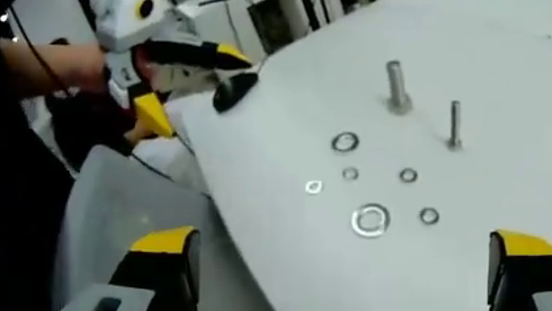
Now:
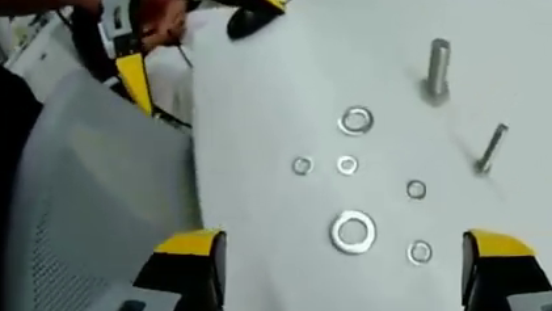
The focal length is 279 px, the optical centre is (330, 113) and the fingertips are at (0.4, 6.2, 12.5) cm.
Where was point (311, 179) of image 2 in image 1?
[323, 194]
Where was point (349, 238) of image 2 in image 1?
[368, 225]
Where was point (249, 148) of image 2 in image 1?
[265, 188]
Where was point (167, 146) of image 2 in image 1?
[192, 205]
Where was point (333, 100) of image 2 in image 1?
[321, 134]
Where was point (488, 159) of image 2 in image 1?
[455, 135]
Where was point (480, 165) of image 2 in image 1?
[452, 142]
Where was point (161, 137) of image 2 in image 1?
[184, 199]
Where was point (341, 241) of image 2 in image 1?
[362, 231]
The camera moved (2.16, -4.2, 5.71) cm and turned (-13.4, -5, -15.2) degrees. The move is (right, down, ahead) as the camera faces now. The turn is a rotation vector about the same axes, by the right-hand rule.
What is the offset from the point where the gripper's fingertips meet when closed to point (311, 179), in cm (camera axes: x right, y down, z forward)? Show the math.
Same point in image 1: (323, 194)
Lens distortion: small
With the camera's turn undone = (323, 194) rotated by (13.4, 5, 15.2) degrees = (335, 126)
Parallax in y = 126 − 179 = -53 px
Pixels from centre = 126 − 113 = 13 px
Depth = (focal length × move down − pixels from centre × move ahead) ÷ parallax = (279 × (-4.2) − 13 × 5.71) ÷ (-53) = (-1171.8 − 74.23) ÷ (-53) = -1246.03 ÷ (-53) = 23.5 cm
Right of the camera = (x − centre x) × depth ÷ focal length = (311 − 330) × 23.5 ÷ 279 = -1.6 cm
Down from the camera = (y − centre y) × depth ÷ focal length = (179 − 113) × 23.5 ÷ 279 = 5.6 cm
From the fingertips = (right, down, depth) − fingertips = (-1.6, 5.6, 23.5) − (0.4, 6.2, 12.5) = (-2.0, -0.6, 11.0) cm
Between the fingers? no
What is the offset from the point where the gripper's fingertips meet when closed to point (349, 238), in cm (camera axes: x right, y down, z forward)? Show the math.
Same point in image 1: (368, 225)
Lens distortion: small
With the camera's turn undone = (368, 225) rotated by (13.4, 5, 15.2) degrees = (369, 165)
Parallax in y = 165 − 238 = -73 px
Pixels from centre = 165 − 113 = 52 px
Depth = (focal length × move down − pixels from centre × move ahead) ÷ parallax = (279 × (-4.2) − 52 × 5.71) ÷ (-73) = (-1171.8 − 296.92) ÷ (-73) = -1468.72 ÷ (-73) = 20.1 cm
Right of the camera ≈ 1.4 cm
Down from the camera ≈ 9.7 cm
From the fingertips = (right, down, depth) − fingertips = (1.4, 9.7, 20.1) − (0.4, 6.2, 12.5) = (1.0, 3.5, 7.6) cm
Between the fingers? no
